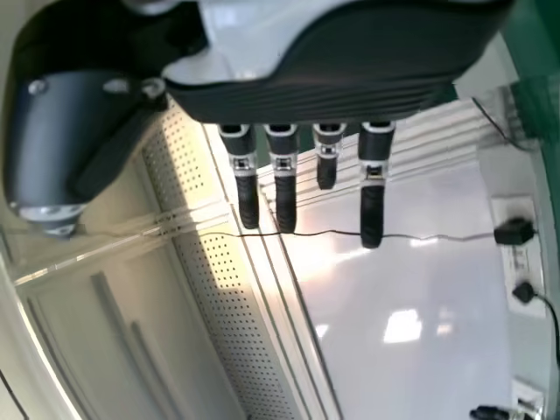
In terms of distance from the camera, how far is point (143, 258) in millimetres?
782

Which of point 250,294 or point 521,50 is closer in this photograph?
point 521,50

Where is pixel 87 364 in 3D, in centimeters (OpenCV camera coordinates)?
(-44.7, 32.6, 56.9)

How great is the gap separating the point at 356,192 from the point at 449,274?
24.6 cm

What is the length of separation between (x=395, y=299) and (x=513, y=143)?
388 millimetres

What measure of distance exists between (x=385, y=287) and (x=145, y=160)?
0.712 metres

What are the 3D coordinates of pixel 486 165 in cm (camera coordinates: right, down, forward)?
(32.0, -7.6, 50.7)

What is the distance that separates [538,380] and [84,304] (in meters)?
0.937

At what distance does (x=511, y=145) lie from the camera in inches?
17.67

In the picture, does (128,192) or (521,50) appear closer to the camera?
(521,50)

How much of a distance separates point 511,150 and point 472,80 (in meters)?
0.130

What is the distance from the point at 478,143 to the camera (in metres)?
0.532

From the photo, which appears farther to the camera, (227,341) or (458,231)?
(227,341)

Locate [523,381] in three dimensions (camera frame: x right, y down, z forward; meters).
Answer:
(0.448, 0.340, 0.513)

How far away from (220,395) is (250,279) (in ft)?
1.260

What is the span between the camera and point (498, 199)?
1.639 ft

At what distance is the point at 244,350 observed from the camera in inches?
33.47

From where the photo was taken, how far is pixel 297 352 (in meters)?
0.779

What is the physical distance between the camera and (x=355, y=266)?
0.692 metres

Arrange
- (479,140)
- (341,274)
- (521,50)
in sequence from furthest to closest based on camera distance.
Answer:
(341,274), (479,140), (521,50)

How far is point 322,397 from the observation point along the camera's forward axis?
0.784 meters

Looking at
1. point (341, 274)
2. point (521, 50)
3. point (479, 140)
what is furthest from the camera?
point (341, 274)

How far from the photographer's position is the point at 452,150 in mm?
558
